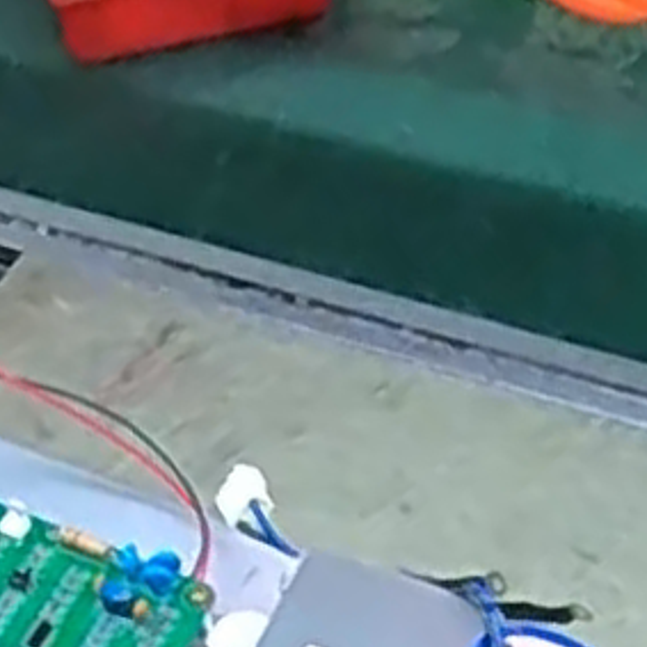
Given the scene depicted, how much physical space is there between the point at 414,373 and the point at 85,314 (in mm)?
193

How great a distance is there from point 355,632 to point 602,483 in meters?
0.43

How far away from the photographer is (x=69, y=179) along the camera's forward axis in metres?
0.94

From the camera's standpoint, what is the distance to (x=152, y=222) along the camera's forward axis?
0.92 m

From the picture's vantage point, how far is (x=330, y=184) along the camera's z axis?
0.92 m

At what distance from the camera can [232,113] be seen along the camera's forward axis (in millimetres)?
973

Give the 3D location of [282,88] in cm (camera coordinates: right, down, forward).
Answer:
(-2.7, -15.3, 98.3)

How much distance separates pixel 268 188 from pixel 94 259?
0.384ft

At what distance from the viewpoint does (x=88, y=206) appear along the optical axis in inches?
36.42

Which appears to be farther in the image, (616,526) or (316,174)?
(316,174)

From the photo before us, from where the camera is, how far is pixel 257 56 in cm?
100.4

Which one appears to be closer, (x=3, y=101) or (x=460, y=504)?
(x=460, y=504)

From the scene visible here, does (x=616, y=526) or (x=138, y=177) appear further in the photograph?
(x=138, y=177)

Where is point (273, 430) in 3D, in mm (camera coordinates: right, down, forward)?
(-27, 58, 805)

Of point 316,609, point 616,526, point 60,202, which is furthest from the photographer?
point 60,202

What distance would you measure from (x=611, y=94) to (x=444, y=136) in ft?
0.36

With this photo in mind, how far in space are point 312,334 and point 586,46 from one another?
29.1 cm

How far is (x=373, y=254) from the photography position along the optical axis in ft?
2.94

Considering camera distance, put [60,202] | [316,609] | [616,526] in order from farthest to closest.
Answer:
[60,202] → [616,526] → [316,609]

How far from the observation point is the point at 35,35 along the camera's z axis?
3.313 ft

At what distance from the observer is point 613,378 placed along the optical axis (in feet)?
2.71

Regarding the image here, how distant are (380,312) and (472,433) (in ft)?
0.34

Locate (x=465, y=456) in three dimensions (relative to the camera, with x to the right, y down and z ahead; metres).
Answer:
(0.075, 0.070, 0.793)
